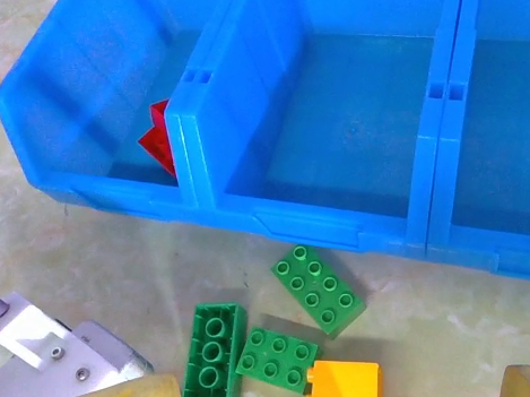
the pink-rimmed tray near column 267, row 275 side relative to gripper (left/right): can't see any pink-rimmed tray
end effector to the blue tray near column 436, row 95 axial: 6.8 inches
